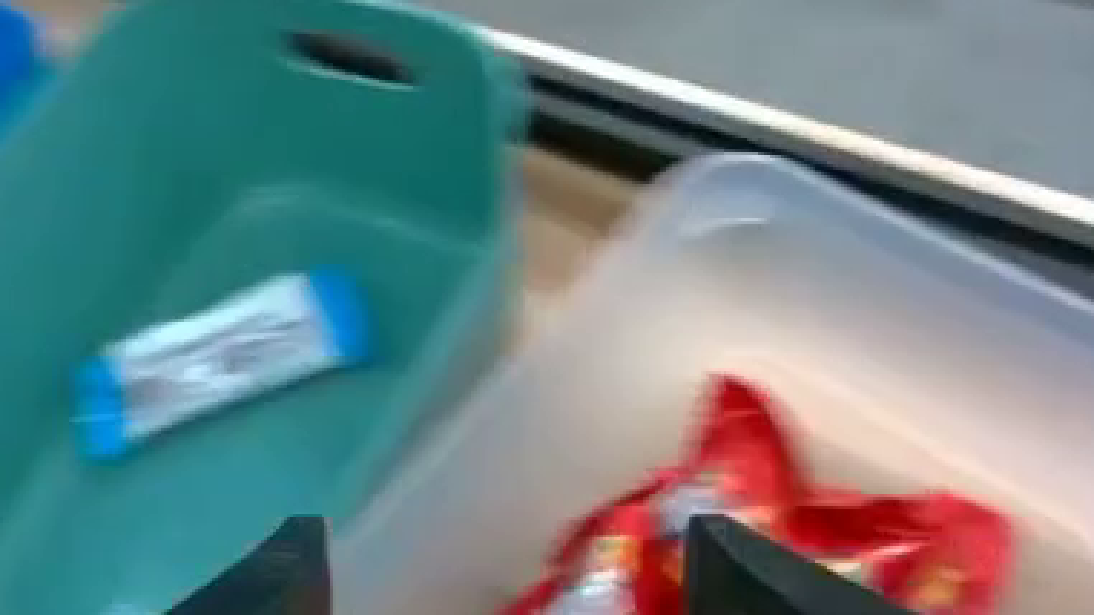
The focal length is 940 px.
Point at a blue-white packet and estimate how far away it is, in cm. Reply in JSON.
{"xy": [228, 354], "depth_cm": 28.0}
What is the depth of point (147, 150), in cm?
29.1
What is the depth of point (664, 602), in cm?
20.3
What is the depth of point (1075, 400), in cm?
18.7
